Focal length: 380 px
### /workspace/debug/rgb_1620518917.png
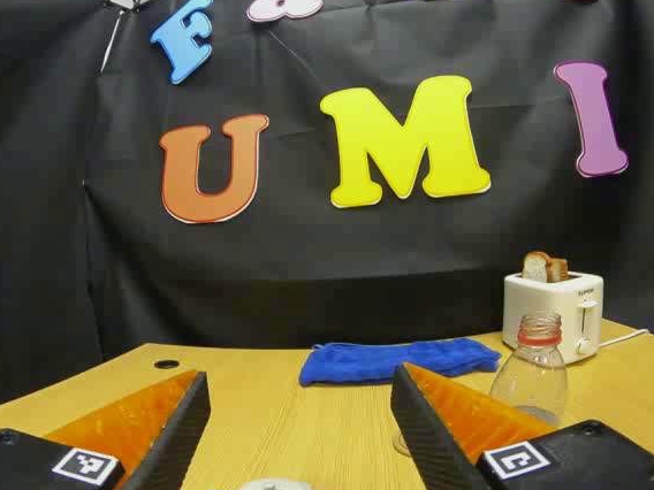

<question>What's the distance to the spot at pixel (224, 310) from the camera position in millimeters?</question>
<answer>796 millimetres.</answer>
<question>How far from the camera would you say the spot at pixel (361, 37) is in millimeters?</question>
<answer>755 millimetres.</answer>
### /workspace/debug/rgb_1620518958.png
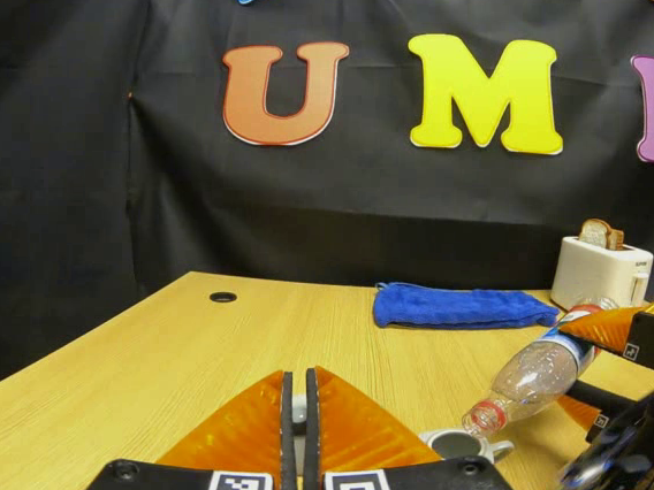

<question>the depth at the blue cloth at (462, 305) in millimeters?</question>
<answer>600 millimetres.</answer>
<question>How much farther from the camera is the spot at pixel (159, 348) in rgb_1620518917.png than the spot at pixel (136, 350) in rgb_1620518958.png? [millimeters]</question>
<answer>328 millimetres.</answer>
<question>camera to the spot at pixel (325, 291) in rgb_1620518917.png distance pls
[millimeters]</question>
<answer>742 millimetres.</answer>
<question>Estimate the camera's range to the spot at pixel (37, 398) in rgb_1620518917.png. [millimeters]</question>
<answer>396 millimetres.</answer>
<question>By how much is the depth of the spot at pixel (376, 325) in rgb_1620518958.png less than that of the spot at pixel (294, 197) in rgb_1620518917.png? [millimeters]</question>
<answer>192 millimetres.</answer>
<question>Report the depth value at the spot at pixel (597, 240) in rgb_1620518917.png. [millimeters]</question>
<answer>627 millimetres.</answer>
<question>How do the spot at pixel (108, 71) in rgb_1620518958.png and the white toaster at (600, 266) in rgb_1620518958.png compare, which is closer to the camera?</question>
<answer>The white toaster at (600, 266) in rgb_1620518958.png.</answer>
